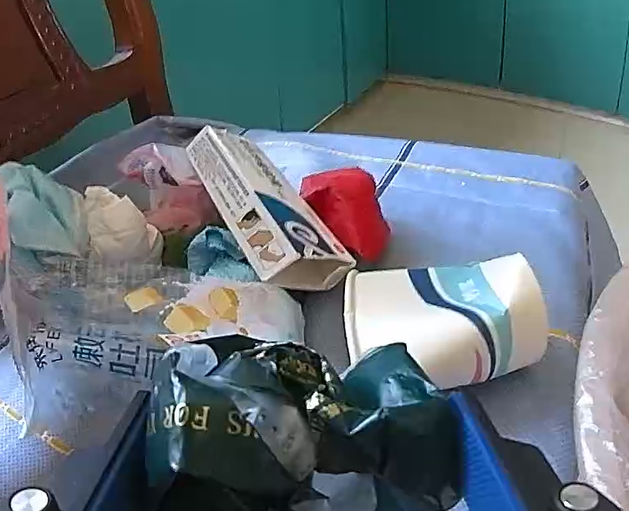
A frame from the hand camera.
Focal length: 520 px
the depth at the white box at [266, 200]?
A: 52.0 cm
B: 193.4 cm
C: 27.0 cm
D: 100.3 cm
C
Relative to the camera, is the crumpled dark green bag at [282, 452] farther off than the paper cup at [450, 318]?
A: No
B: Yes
A
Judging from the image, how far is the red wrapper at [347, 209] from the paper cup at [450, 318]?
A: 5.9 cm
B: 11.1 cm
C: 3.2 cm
B
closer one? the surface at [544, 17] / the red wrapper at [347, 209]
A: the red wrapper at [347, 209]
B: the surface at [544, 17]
A
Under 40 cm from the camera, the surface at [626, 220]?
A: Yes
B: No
B
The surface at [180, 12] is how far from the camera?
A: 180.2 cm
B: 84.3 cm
B
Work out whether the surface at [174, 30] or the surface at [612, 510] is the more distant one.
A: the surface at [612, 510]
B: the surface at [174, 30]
B
